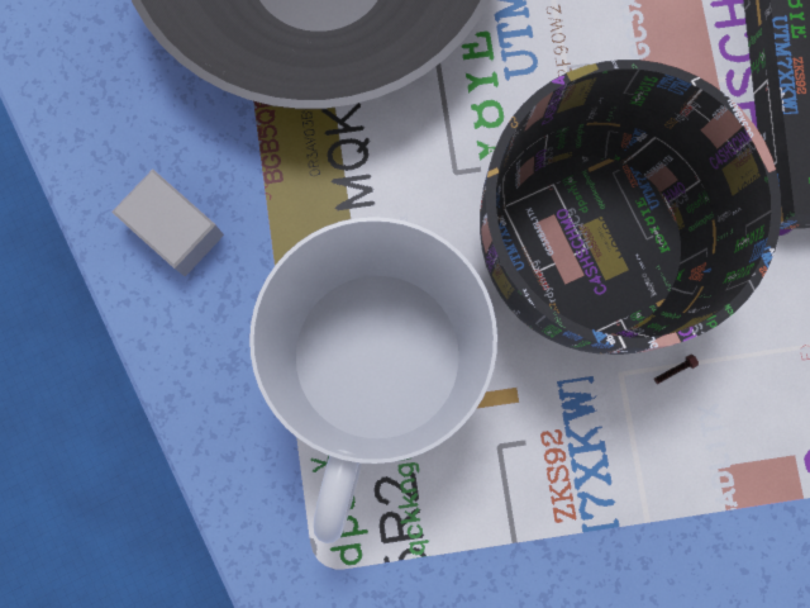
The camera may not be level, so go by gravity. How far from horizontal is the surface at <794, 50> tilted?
About 0 degrees
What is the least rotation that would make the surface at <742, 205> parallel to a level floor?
About 87 degrees
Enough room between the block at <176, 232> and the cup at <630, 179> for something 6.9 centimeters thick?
Yes
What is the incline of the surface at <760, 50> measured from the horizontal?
About 90 degrees
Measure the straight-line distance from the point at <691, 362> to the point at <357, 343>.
About 13.1 centimeters
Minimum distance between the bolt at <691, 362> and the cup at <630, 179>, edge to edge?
About 1.7 centimeters
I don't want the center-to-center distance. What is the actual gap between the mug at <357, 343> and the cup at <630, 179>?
About 0.8 centimeters
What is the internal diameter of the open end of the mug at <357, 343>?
About 7.7 centimeters
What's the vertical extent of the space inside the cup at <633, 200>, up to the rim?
About 6.9 centimeters
